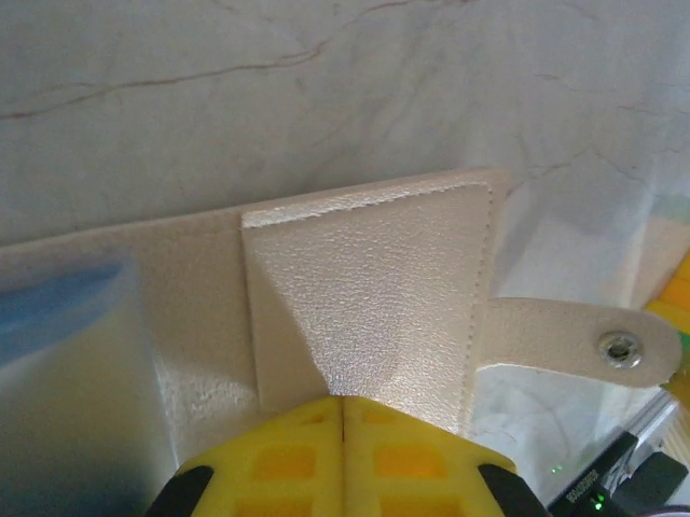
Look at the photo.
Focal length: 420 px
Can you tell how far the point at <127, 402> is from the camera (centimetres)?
about 6.5 centimetres
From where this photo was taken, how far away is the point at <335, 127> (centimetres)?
about 7.7 centimetres
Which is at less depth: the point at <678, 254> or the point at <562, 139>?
the point at <562, 139>
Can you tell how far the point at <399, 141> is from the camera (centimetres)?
about 8.7 centimetres
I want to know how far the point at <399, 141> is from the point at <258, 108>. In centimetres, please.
about 3.2 centimetres
